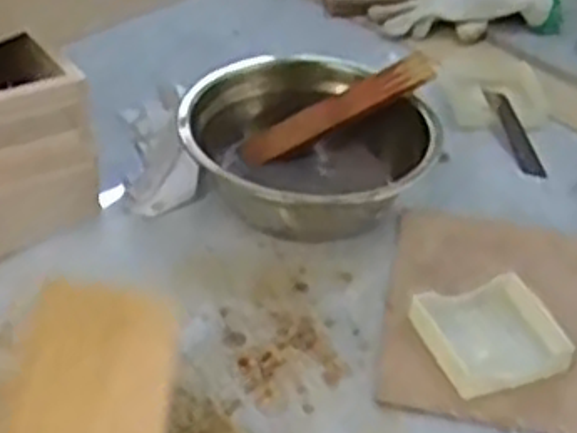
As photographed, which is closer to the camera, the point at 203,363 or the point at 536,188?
the point at 203,363

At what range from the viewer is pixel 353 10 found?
3.200 ft

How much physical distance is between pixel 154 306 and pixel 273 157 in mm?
291

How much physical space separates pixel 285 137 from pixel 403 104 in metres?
0.089

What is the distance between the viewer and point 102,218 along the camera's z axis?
2.306ft

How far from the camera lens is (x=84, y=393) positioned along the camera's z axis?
1.400 ft

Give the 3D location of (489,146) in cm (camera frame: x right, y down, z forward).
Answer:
(15.8, -5.5, 80.5)

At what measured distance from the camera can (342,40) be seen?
0.943 meters

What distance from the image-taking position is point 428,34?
36.96 inches

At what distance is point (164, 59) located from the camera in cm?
87.7

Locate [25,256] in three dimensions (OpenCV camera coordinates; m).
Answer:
(-0.167, 0.025, 0.661)

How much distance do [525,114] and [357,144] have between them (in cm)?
16.6

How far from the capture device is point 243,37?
0.924 m

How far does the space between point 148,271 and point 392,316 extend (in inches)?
6.25

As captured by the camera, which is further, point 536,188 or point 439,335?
point 536,188

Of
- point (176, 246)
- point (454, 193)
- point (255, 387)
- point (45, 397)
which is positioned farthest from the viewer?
point (454, 193)

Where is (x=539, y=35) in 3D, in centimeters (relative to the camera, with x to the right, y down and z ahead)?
(23.1, -16.6, 93.3)

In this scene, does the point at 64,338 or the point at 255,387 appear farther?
the point at 255,387

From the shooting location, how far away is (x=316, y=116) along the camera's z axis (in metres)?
0.740

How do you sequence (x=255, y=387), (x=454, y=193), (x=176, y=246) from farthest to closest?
(x=454, y=193) → (x=176, y=246) → (x=255, y=387)

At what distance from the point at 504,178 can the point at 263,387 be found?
29.4cm

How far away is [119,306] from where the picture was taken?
46.7 centimetres
